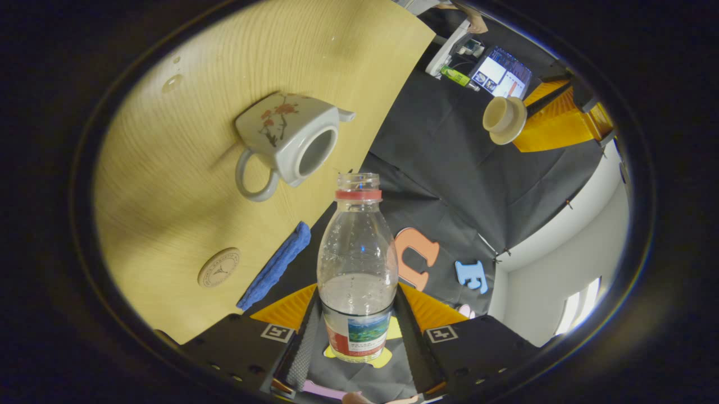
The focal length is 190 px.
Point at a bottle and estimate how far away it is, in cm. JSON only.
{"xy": [358, 274], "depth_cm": 10.6}
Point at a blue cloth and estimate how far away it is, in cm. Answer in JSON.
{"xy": [278, 264], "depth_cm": 43.8}
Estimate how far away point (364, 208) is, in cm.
11.2
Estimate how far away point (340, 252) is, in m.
0.11
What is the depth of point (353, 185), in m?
0.11
